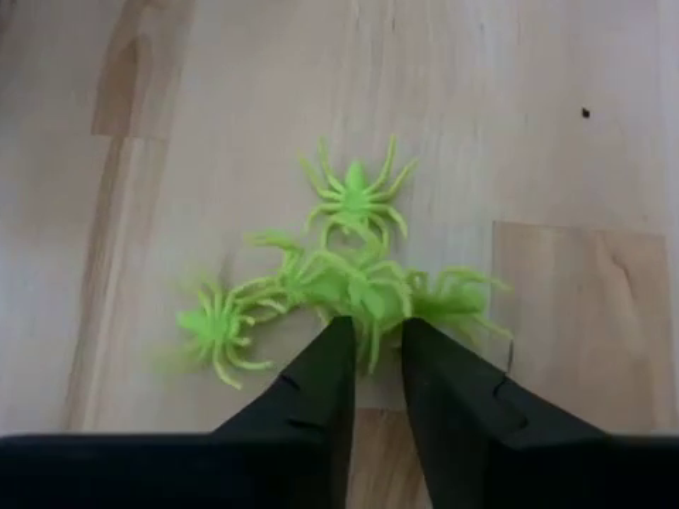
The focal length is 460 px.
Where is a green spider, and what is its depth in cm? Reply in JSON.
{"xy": [212, 323], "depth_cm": 11.2}
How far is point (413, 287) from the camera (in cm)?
11.2
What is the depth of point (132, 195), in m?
0.121
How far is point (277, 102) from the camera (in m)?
0.125
